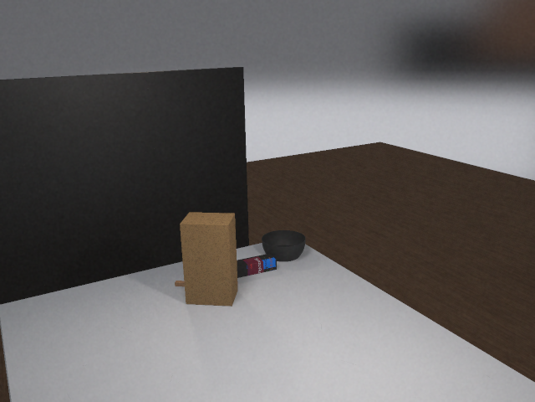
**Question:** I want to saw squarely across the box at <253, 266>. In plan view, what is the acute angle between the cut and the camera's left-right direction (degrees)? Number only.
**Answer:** 66

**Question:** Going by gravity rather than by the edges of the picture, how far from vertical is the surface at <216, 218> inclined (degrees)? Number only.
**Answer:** 90

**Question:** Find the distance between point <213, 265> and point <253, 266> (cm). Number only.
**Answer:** 18.2

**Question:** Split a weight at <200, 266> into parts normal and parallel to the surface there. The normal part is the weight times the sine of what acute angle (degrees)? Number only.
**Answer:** 0

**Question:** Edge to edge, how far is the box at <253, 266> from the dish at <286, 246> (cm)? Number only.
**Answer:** 0.8

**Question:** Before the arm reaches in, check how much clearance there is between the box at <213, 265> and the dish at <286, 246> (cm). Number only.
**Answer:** 16.4

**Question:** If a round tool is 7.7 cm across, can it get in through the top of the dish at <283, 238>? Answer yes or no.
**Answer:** Yes

